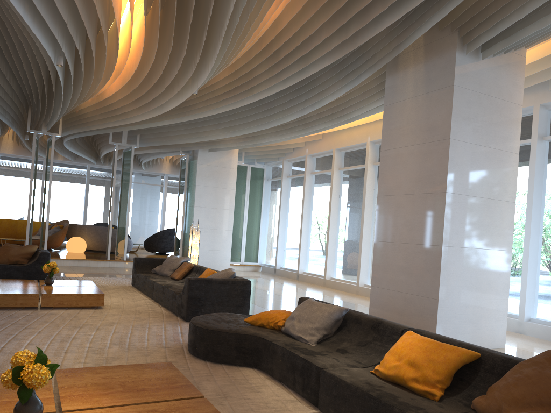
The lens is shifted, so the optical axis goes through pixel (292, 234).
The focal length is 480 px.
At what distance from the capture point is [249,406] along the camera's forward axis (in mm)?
3397

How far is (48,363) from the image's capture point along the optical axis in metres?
2.46

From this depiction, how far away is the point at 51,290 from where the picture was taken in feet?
22.1

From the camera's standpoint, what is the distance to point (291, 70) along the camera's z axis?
6.97 meters

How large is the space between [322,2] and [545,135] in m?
4.21

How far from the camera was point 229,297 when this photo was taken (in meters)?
6.47

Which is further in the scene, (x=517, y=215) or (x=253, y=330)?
(x=517, y=215)

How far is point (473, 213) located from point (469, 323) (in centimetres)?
133

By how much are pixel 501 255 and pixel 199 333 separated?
154 inches

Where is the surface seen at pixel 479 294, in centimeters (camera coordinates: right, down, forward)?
(230, 75, 586)

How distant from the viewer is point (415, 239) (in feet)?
19.4

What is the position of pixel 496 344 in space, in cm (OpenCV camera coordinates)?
(259, 140, 604)

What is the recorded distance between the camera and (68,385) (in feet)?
9.63

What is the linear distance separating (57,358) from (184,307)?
85.1 inches

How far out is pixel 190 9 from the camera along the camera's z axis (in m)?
6.17

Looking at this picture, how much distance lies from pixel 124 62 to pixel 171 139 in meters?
4.55

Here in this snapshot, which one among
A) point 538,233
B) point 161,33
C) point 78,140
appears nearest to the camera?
point 538,233

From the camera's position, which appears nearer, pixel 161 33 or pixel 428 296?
pixel 428 296

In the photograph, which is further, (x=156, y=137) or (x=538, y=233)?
(x=156, y=137)

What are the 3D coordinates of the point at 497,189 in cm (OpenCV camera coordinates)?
(256, -56, 596)

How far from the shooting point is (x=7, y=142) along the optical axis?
58.2ft

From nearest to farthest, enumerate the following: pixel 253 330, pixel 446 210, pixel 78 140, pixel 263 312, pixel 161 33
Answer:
pixel 253 330 < pixel 263 312 < pixel 446 210 < pixel 161 33 < pixel 78 140

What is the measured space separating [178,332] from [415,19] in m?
4.41
